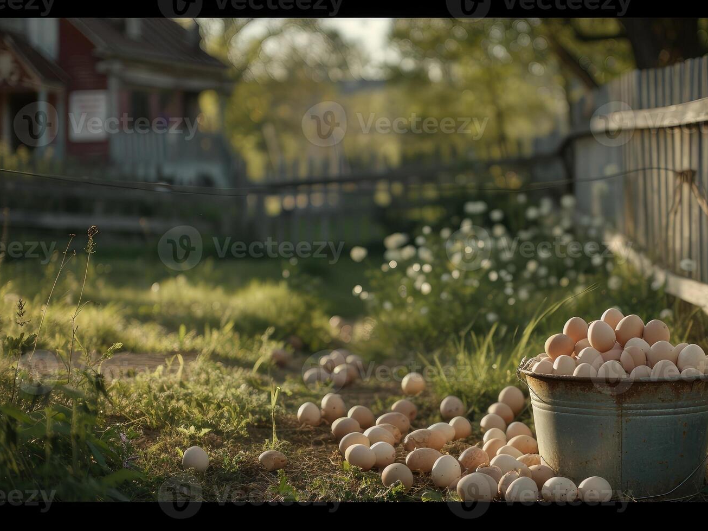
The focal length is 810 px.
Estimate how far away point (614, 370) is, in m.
3.061
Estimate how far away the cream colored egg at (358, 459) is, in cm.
352.0
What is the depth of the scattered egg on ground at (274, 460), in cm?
353.1
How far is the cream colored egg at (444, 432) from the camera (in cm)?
381.8
